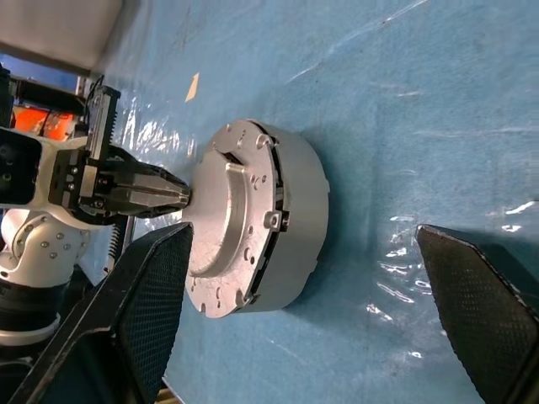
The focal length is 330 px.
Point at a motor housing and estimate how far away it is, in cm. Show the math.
Position in the image: (299, 198)
Opposite edges: (229, 314), (279, 129)
Apparent size = sqrt((279 - 229)**2 + (314 - 129)**2) = 192 px
Real size ~ 8.3 cm
Depth = focal length * real size / apparent size = 330 * 8.3 / 192 = 14.3 cm
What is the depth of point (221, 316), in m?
0.146
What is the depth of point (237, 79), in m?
0.241
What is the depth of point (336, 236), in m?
0.146
